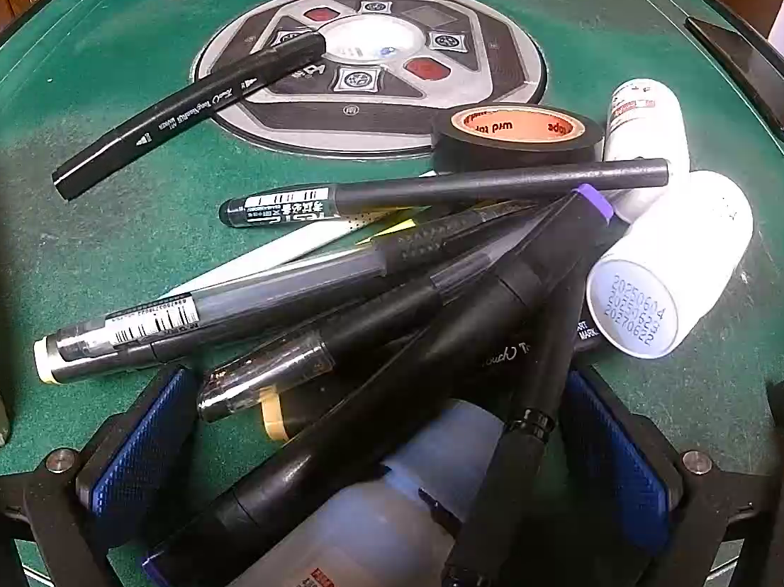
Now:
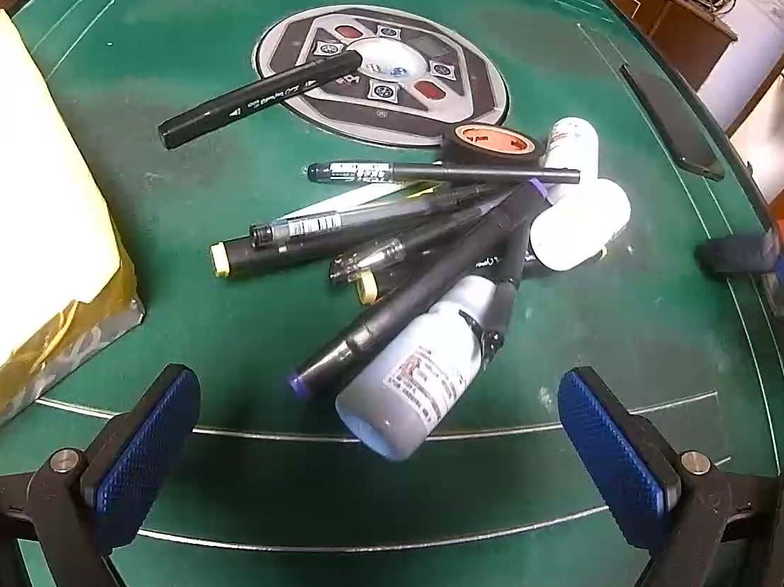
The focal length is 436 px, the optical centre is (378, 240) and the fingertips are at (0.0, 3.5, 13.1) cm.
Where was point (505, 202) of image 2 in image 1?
[532, 236]
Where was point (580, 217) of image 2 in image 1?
[684, 245]
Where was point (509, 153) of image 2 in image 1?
[543, 142]
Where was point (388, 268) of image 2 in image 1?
[309, 382]
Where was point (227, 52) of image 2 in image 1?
[167, 63]
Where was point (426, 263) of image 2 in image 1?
[369, 375]
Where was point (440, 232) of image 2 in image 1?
[403, 309]
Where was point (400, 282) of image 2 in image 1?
[327, 410]
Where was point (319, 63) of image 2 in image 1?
[265, 55]
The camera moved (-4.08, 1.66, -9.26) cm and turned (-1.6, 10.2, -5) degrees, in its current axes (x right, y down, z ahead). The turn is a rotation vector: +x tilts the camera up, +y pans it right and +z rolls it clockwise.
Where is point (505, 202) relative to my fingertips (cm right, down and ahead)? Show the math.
Match in image 1: (532, 236)
Lens distortion: small
Corrected for the turn = (532, 236) rotated by (1.6, -10.2, 5) degrees = (449, 234)
Disparity in x = 449 - 505 = -56 px
Pixels from centre = 449 - 378 = 71 px
Depth = (focal length · move right - pixels from centre · move ahead) / disparity = (436 · (-4.08) - 71 · (-9.26)) / (-56) = (-1778.88 - (-657.46)) / (-56) = -1121.42 / (-56) = 20.0 cm
Right of the camera ≈ 6.0 cm
Down from the camera ≈ -1.8 cm
Offset = (right, down, depth) - fingertips = (6.0, -1.8, 20.0) - (0.0, 3.5, 13.1) = (6.0, -5.3, 6.9) cm
If I closed now, would that point be between the fingertips? no
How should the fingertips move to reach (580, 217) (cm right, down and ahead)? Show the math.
Match in image 1: (684, 245)
Lens distortion: too large to triangulate
Depth by eye ≈ 19.4 cm
Right of the camera ≈ 9.7 cm
Down from the camera ≈ -1.1 cm
Offset = (right, down, depth) - fingertips = (9.7, -1.1, 19.4) - (0.0, 3.5, 13.1) = (9.7, -4.6, 6.3) cm
If I closed now, would that point be between the fingertips? no
